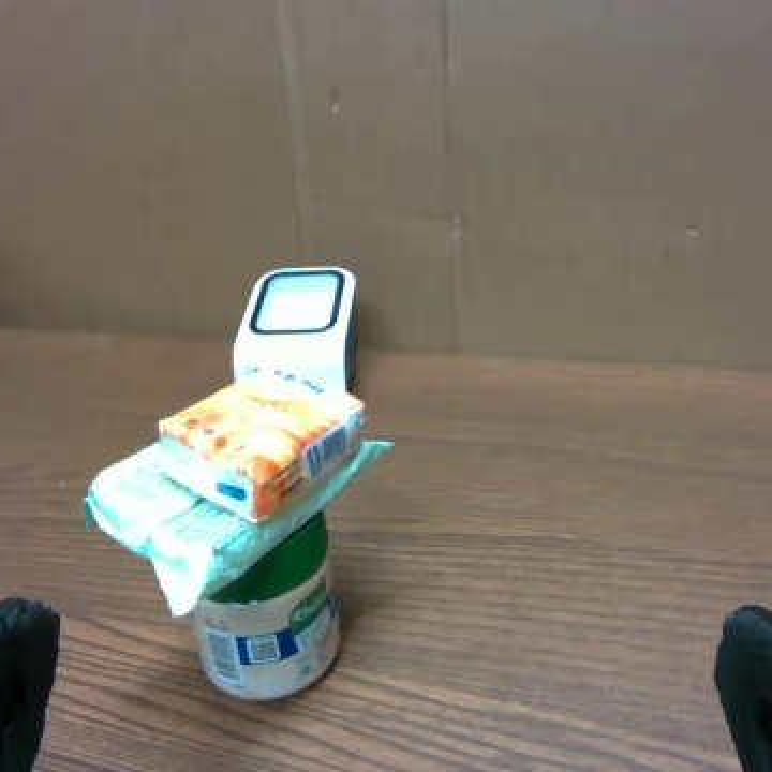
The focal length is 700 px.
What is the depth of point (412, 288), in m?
0.65
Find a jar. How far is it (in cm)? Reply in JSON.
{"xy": [269, 635], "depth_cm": 29.3}
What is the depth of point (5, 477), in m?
0.51
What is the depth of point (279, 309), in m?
0.57
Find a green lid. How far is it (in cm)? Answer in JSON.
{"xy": [292, 560], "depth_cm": 28.9}
